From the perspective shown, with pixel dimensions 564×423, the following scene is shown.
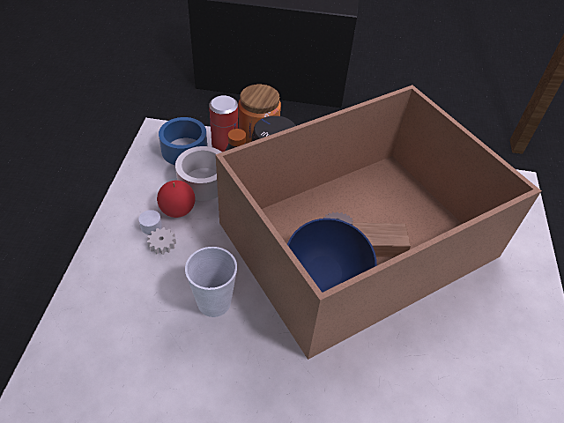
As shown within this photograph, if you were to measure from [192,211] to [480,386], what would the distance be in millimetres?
556

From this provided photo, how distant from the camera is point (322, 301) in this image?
66.0cm

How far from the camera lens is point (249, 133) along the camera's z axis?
1.004 m

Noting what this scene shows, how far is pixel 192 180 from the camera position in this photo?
0.944 metres

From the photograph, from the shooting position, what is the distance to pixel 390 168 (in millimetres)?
1056

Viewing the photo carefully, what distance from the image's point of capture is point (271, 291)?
0.815 meters

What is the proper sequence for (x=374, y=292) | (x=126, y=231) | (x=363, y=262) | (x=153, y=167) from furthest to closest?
(x=153, y=167), (x=126, y=231), (x=363, y=262), (x=374, y=292)

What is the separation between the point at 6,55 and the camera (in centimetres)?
249.3

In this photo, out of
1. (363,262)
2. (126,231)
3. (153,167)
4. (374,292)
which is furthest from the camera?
(153,167)

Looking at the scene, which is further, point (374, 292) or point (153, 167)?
point (153, 167)

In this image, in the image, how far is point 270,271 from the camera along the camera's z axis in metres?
0.784

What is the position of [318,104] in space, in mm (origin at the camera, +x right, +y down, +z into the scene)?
(164, -482, 2348)

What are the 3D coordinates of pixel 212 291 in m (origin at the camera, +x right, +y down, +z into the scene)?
(-0.099, 0.114, 0.741)

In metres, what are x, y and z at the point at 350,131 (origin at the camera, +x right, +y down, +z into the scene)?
(0.123, -0.144, 0.946)

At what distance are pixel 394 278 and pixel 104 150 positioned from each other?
165.6 centimetres

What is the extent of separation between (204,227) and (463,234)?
440 millimetres

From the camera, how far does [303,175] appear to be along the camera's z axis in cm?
96.4

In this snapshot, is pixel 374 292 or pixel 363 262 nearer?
pixel 374 292

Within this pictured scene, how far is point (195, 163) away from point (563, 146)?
184.7 centimetres

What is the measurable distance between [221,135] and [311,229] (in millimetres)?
270

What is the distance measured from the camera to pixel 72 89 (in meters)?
2.342

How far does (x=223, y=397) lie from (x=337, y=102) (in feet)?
5.864
